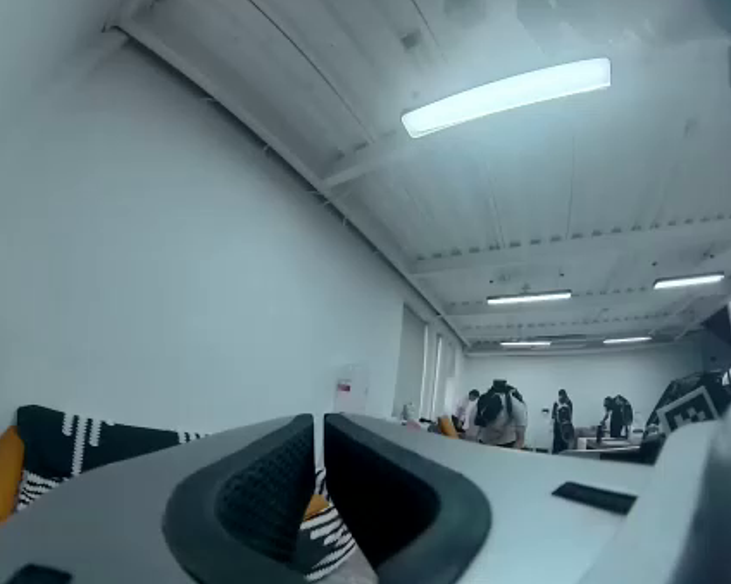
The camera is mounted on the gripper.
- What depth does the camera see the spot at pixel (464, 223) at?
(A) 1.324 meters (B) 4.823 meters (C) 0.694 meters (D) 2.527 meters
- D
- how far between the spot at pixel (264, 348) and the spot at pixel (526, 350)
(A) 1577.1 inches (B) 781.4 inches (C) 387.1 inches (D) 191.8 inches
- D
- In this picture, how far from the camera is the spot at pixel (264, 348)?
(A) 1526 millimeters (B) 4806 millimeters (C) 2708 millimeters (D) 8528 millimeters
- A
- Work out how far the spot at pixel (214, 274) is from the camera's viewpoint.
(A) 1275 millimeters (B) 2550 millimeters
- A
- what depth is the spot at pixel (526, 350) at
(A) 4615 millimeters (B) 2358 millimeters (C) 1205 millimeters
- A
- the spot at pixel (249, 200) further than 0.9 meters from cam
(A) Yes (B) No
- A
